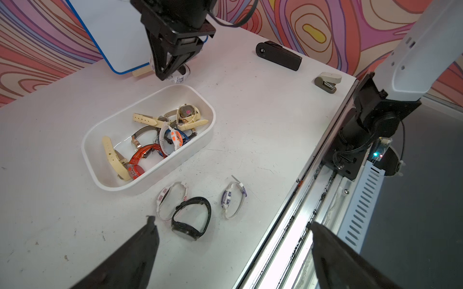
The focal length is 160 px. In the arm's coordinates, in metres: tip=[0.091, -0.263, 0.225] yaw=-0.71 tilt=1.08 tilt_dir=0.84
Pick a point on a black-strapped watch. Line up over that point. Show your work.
Black-strapped watch: at (182, 229)
Where the gripper would land: (227, 252)
Offset right in the picture ≈ -0.071 m
Offset up in the picture ≈ 0.026 m
Picture right, in the arm's axes = (cos(yaw), sin(yaw)) = (cos(-0.71), sin(-0.71)) = (0.758, -0.652)
Picture up, in the arm's axes = (-sin(yaw), cos(yaw)) = (0.652, 0.758)
Move = offset right * picture right + offset up * picture up = -0.071 * (0.758, -0.652) + 0.026 * (0.652, 0.758) = (-0.037, 0.066) m
Goal = tip + move = (0.091, -0.263) + (-0.037, 0.066) = (0.054, -0.197) m
Distance to move = sqrt((-0.037)^2 + 0.066^2) = 0.076 m
Lined up before the move (within 0.02 m)? 0.076 >= 0.02, so no
